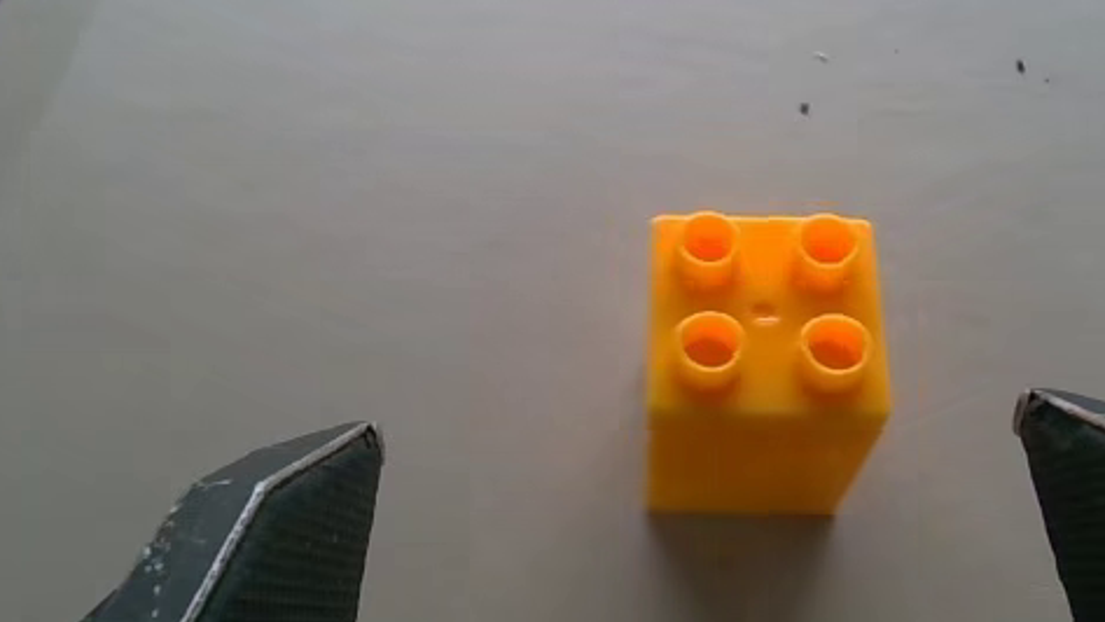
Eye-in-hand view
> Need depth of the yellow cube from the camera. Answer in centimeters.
Measured from the camera, the yellow cube is 12.5 centimetres away.
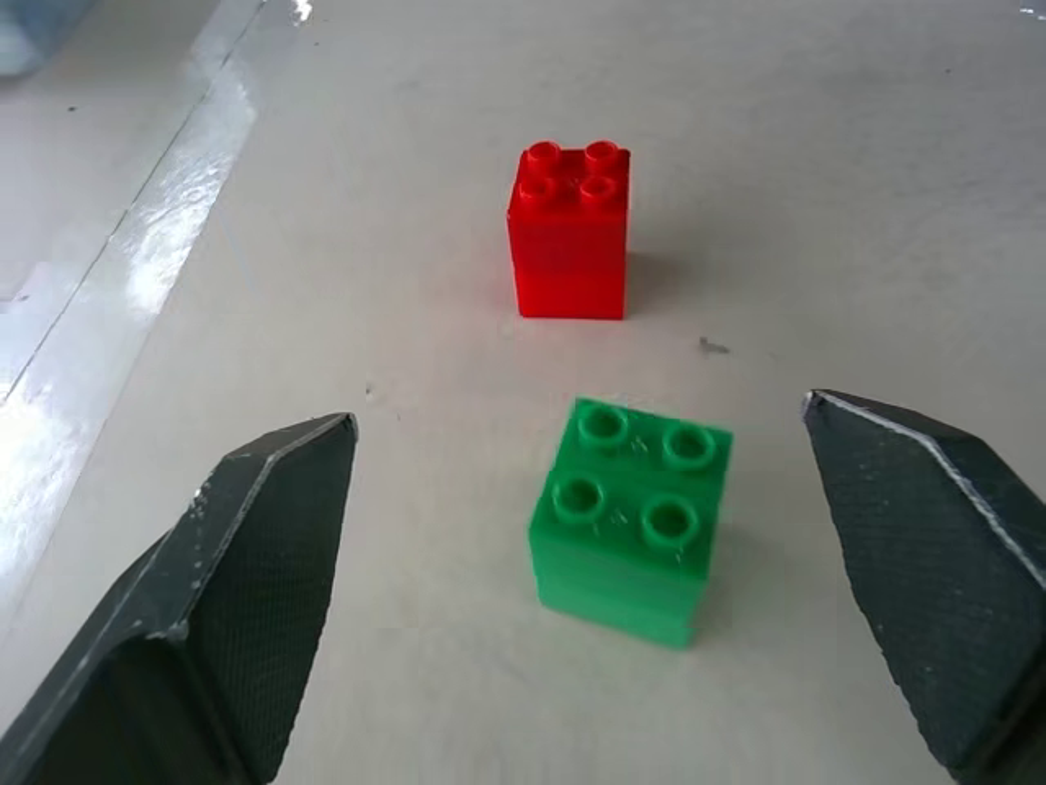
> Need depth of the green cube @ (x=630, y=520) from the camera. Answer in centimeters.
Measured from the camera, the green cube @ (x=630, y=520) is 11.4 centimetres away.
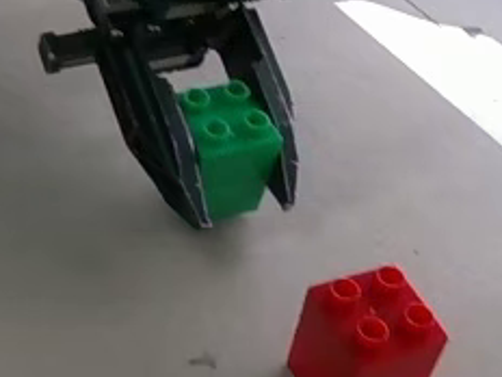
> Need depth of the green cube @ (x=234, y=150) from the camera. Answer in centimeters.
Measured from the camera, the green cube @ (x=234, y=150) is 26.8 centimetres away.
